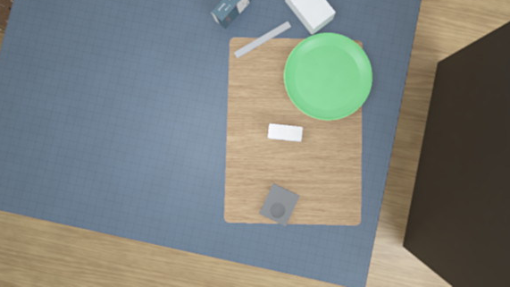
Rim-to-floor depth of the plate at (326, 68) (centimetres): 1.3
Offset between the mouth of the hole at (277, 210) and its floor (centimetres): 0.6
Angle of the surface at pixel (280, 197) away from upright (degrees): 90
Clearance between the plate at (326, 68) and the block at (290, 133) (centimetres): 3.0
